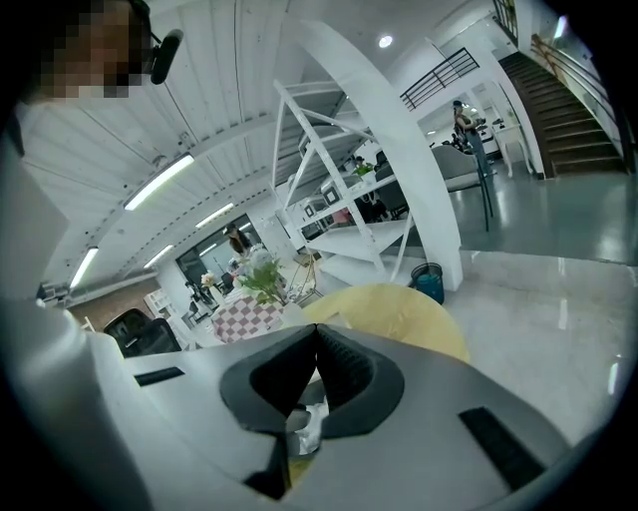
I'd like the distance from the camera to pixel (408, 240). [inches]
Pixel (408, 240) sits 62.7 in from the camera.
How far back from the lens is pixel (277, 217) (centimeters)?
The z-distance from the camera to pixel (277, 217) is 500.0 cm.
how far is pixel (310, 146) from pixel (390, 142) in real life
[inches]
Pixel (390, 142) and pixel (310, 146) are 21.4 in apart.
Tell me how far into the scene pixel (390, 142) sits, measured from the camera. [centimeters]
Along the camera's viewing axis, pixel (390, 142) is 84.1 cm out.
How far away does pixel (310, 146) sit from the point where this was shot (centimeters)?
Seen from the camera, pixel (310, 146) lies at a depth of 86.3 cm.
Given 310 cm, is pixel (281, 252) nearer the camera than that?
no
